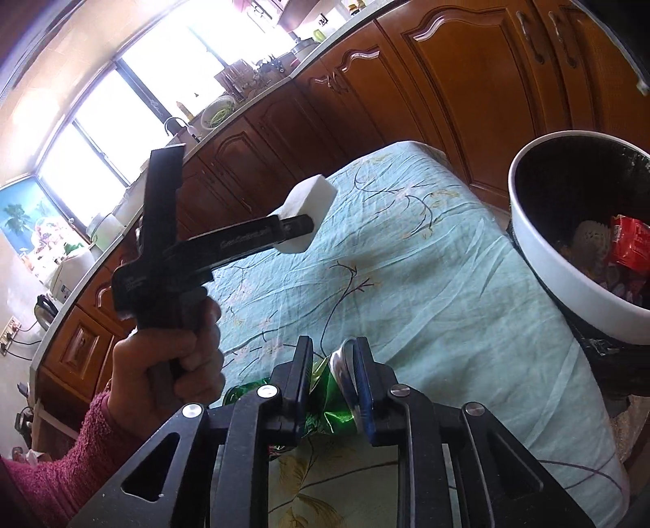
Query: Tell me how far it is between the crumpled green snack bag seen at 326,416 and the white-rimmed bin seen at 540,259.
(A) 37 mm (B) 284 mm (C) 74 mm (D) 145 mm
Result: D
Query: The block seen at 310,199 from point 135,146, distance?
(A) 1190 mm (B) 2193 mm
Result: B
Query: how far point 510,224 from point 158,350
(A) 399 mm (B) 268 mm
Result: B
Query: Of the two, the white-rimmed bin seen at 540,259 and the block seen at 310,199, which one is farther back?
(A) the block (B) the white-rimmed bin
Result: A
